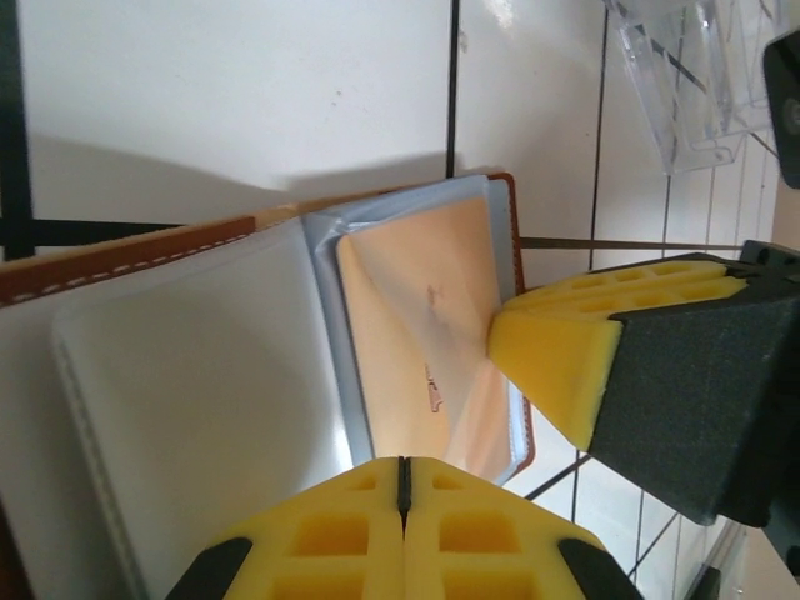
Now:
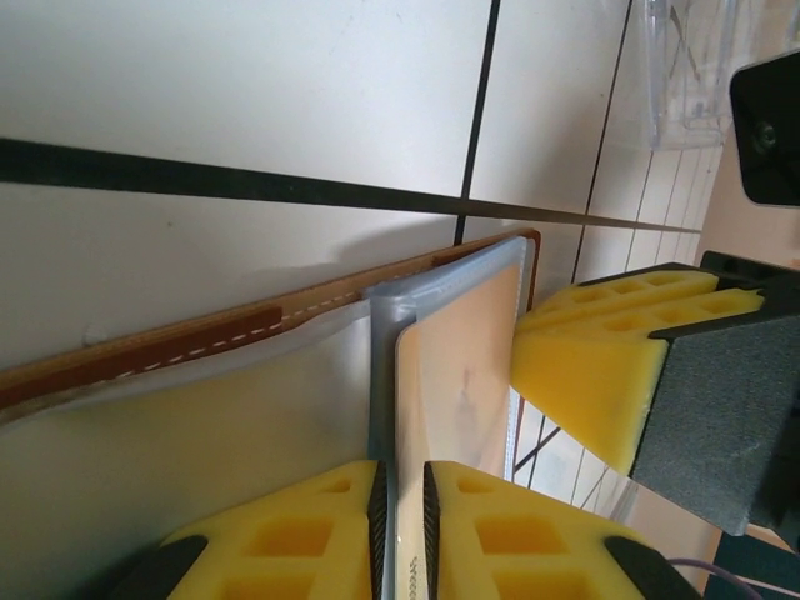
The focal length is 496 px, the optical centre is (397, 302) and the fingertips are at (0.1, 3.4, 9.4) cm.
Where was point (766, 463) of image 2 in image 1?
[735, 452]
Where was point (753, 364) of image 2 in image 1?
[715, 349]
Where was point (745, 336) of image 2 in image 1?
[704, 322]
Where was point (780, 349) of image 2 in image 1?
[743, 336]
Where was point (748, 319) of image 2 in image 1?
[713, 305]
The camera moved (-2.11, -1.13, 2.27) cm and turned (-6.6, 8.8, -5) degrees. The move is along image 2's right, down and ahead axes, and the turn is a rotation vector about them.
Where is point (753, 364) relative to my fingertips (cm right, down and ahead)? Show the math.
Match in image 1: (715, 349)
Lens distortion: small
Without the rotation = (715, 349) rotated by (6.6, -8.8, 5) degrees = (612, 312)
Parallax in x = 612 - 753 = -141 px
Pixels from centre = 612 - 397 = 215 px
Depth = (focal length × move right - pixels from centre × move ahead) / parallax = (496 × (-2.11) - 215 × 2.27) / (-141) = (-1046.56 - 488.05) / (-141) = -1534.61 / (-141) = 10.9 cm
Right of the camera = (x - centre x) × depth / focal length = (753 - 397) × 10.9 / 496 = 7.8 cm
Down from the camera = (y - centre y) × depth / focal length = (364 - 302) × 10.9 / 496 = 1.4 cm
From the fingertips = (right, down, depth) - fingertips = (7.8, 1.4, 10.9) - (0.1, 3.4, 9.4) = (7.7, -2.0, 1.5) cm
Is that point where the fingertips would close? no
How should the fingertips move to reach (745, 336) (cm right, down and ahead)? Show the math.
Match in image 1: (704, 322)
Lens distortion: small
Without the rotation = (704, 322) rotated by (6.6, -8.8, 5) degrees = (607, 287)
Parallax in x = 607 - 745 = -138 px
Pixels from centre = 607 - 397 = 210 px
Depth = (focal length × move right - pixels from centre × move ahead) / parallax = (496 × (-2.11) - 210 × 2.27) / (-138) = (-1046.56 - 476.7) / (-138) = -1523.26 / (-138) = 11.0 cm
Right of the camera = (x - centre x) × depth / focal length = (745 - 397) × 11.0 / 496 = 7.7 cm
Down from the camera = (y - centre y) × depth / focal length = (336 - 302) × 11.0 / 496 = 0.8 cm
From the fingertips = (right, down, depth) - fingertips = (7.7, 0.8, 11.0) - (0.1, 3.4, 9.4) = (7.6, -2.6, 1.6) cm
Is that point where the fingertips would close? no
